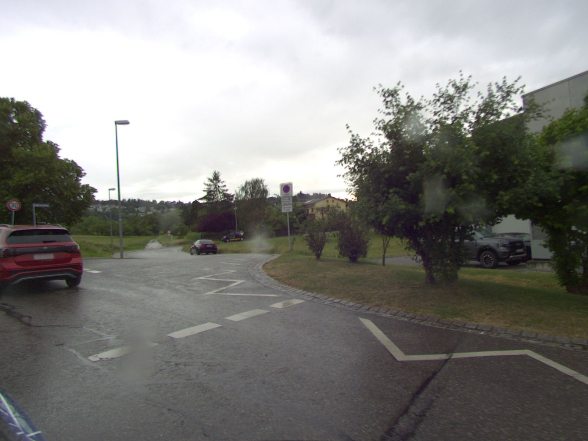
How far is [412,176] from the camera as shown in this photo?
20.1 ft

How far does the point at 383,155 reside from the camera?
672 centimetres

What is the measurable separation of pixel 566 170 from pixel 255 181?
68963 millimetres

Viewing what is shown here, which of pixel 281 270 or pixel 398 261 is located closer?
pixel 281 270

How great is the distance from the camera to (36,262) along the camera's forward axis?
7439 mm

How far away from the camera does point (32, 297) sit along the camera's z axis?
7753mm

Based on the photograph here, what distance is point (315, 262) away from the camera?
40.5 feet

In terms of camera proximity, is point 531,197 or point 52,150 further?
point 52,150

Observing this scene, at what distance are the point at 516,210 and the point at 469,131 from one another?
1.58 m

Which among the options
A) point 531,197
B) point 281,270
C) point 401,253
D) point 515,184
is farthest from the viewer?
point 401,253

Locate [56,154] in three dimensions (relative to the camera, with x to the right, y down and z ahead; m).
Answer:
(-14.74, -3.99, 22.81)

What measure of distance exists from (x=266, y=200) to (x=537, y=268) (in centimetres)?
6105

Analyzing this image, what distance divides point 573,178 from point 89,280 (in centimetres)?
988

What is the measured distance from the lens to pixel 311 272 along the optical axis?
33.4 feet

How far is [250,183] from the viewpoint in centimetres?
7598

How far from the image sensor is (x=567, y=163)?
5.72m

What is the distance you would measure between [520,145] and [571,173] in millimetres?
885

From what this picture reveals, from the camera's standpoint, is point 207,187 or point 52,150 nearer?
point 52,150

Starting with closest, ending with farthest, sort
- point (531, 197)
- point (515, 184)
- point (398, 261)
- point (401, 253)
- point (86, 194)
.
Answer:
1. point (531, 197)
2. point (515, 184)
3. point (398, 261)
4. point (86, 194)
5. point (401, 253)

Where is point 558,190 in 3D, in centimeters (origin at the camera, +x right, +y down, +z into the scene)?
(401, -44, 554)

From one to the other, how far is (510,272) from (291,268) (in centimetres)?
897

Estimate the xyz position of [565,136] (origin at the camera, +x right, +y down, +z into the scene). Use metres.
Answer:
(4.85, -1.46, 6.53)

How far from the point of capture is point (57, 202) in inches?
911
